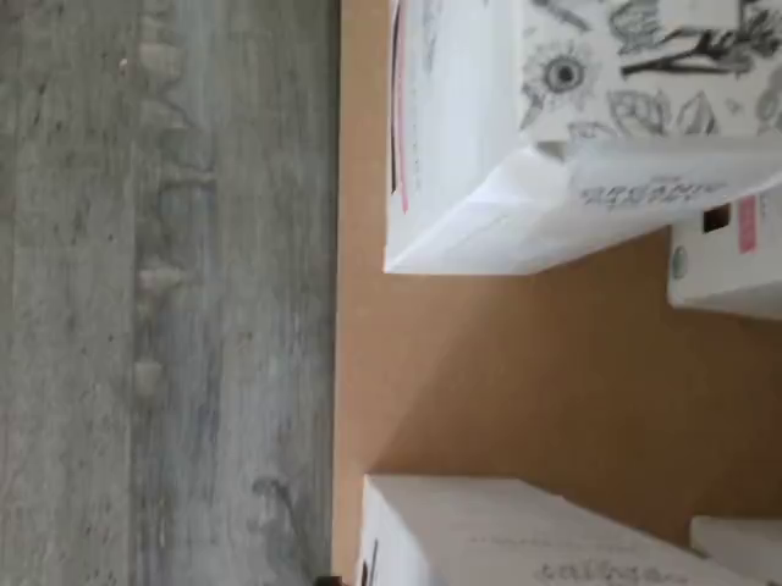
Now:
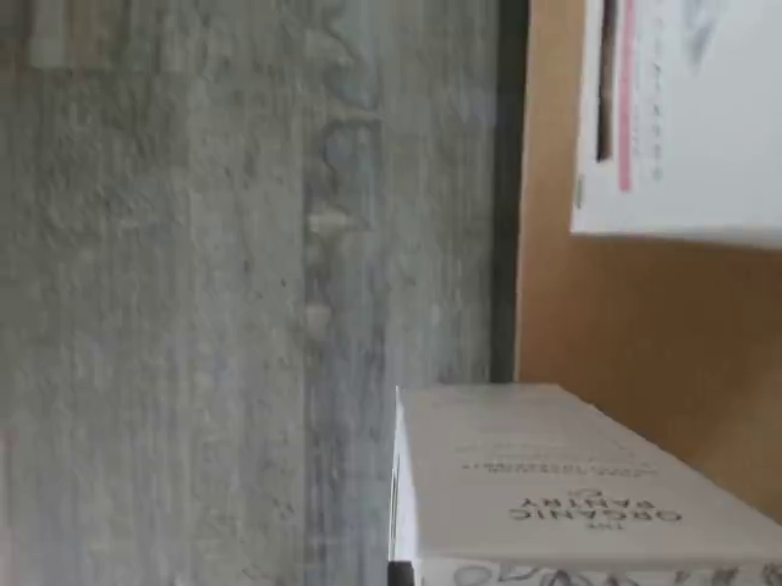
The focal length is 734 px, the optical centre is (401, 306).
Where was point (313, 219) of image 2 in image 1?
[145, 274]
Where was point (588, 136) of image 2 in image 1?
[388, 177]
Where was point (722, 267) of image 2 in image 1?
[525, 304]
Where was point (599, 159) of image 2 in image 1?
[393, 191]
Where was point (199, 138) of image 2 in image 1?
[29, 195]
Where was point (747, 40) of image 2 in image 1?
[452, 39]
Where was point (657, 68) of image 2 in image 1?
[414, 92]
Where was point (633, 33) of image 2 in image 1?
[403, 71]
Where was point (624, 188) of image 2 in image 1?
[405, 209]
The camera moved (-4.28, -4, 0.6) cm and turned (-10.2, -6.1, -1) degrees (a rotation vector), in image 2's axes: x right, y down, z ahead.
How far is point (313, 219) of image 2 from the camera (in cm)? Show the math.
Same point in image 1: (145, 274)
Lens distortion: small
With the camera's turn undone = (145, 274) rotated by (10.2, 6.1, 1) degrees = (227, 140)
Parallax in x = 227 − 313 = -86 px
Pixels from centre = 227 − 401 = -174 px
Depth = (focal length × move right − pixels from centre × move ahead) / parallax = (734 × (-4.28) − (-174) × 0.6) / (-86) = (-3141.52 − (-104.4)) / (-86) = -3037.12 / (-86) = 35.3 cm
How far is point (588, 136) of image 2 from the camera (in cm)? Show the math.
Same point in image 1: (388, 177)
Lens distortion: small
With the camera's turn undone = (388, 177) rotated by (10.2, 6.1, 1) degrees = (471, 36)
Parallax in x = 471 − 588 = -117 px
Pixels from centre = 471 − 401 = 70 px
Depth = (focal length × move right − pixels from centre × move ahead) / parallax = (734 × (-4.28) − 70 × 0.6) / (-117) = (-3141.52 − 42) / (-117) = -3183.52 / (-117) = 27.2 cm
